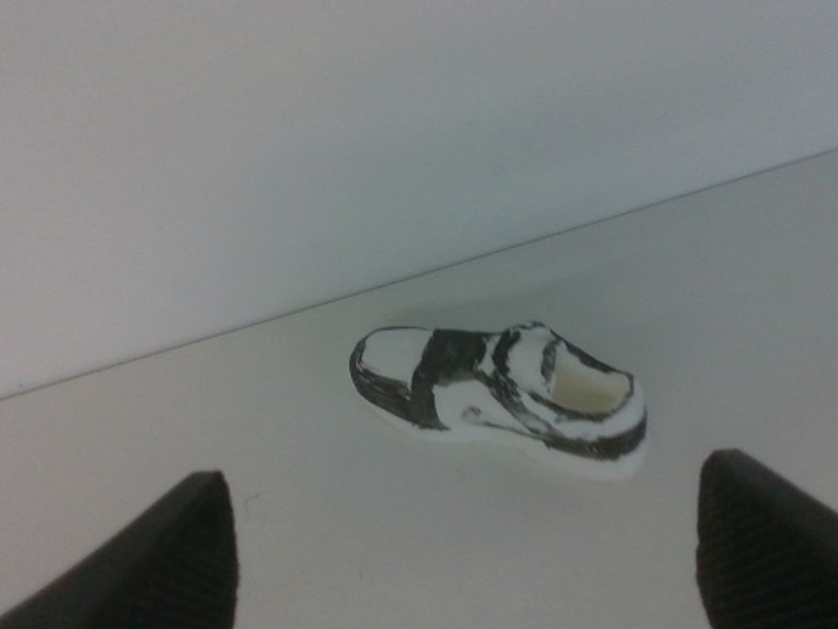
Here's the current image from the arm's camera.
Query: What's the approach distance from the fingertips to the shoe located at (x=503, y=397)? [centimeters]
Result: 25.6 cm
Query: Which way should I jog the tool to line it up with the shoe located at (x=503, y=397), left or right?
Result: Right
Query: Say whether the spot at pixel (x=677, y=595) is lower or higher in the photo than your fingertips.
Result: Lower
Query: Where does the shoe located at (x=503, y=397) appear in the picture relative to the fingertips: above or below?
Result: Above
